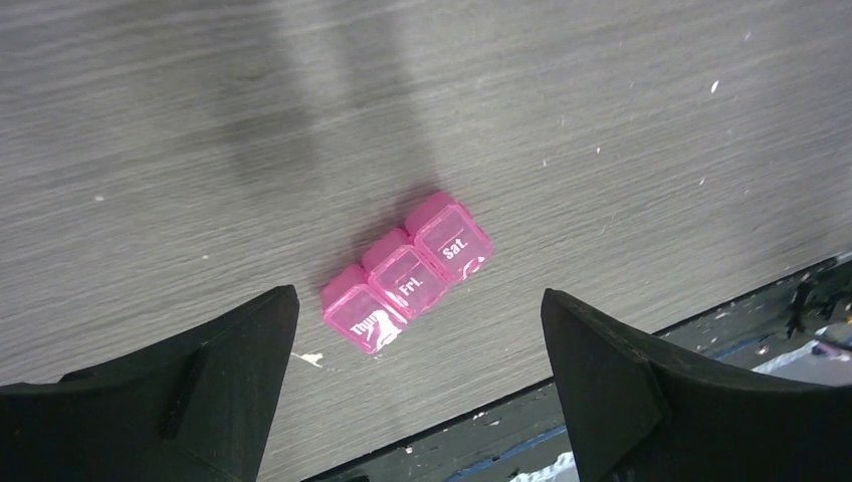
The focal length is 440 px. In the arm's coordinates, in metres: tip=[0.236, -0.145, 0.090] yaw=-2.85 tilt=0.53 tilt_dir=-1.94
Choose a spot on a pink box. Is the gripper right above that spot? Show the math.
Pink box: at (403, 276)
Spot straight below the gripper: (366, 215)
Gap right in the picture ~ 0.011 m
Gap up in the picture ~ -0.024 m
Picture right, in the arm's axes = (cos(yaw), sin(yaw)) = (cos(-2.85), sin(-2.85)) = (-0.958, -0.287)
Picture up, in the arm's axes = (-sin(yaw), cos(yaw)) = (0.287, -0.958)
Move = gap right * picture right + gap up * picture up = 0.011 * (-0.958, -0.287) + (-0.024) * (0.287, -0.958) = (-0.017, 0.020) m
Goal = tip + move = (0.236, -0.145) + (-0.017, 0.020) = (0.219, -0.125) m
Distance to move = sqrt((-0.017)**2 + 0.020**2) = 0.026 m
Lined up (within 0.02 m)? 0.026 >= 0.02, so no
